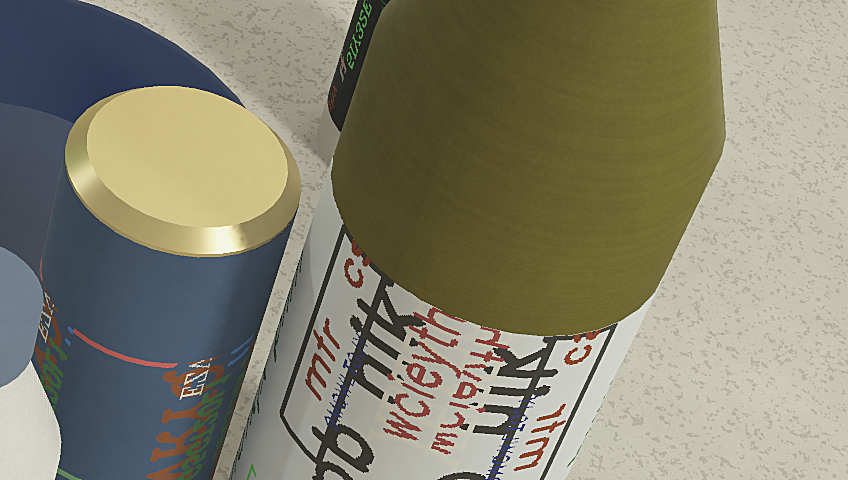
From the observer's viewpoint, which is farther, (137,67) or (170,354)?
(137,67)

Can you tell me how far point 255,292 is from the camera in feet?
1.659

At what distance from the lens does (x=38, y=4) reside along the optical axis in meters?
0.698

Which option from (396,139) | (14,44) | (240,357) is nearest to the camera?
(396,139)

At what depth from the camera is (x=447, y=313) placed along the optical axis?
18.21 inches

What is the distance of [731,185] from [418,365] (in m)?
0.306

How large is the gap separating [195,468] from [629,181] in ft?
0.511

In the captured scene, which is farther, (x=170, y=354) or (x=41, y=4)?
(x=41, y=4)

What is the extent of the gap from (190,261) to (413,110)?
0.070m

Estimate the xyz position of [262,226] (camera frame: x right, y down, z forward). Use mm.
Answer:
(-35, -3, 492)

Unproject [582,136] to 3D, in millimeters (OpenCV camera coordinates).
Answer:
(30, -20, 434)

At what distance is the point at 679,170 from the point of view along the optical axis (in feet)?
1.469

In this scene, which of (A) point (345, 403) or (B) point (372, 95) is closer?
(B) point (372, 95)

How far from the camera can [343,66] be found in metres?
0.695

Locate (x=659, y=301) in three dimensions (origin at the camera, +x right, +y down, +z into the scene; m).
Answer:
(0.074, 0.019, 0.708)

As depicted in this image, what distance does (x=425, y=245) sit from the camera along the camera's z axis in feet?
1.493

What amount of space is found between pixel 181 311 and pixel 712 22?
0.135 m

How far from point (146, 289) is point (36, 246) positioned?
0.166 meters

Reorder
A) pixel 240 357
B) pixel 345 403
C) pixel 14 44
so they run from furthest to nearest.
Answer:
1. pixel 14 44
2. pixel 240 357
3. pixel 345 403

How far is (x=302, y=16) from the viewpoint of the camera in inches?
29.99

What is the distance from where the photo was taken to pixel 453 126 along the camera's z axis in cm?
43.9

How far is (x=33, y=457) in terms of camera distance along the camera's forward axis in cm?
46.3

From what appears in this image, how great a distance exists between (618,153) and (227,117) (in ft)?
0.364
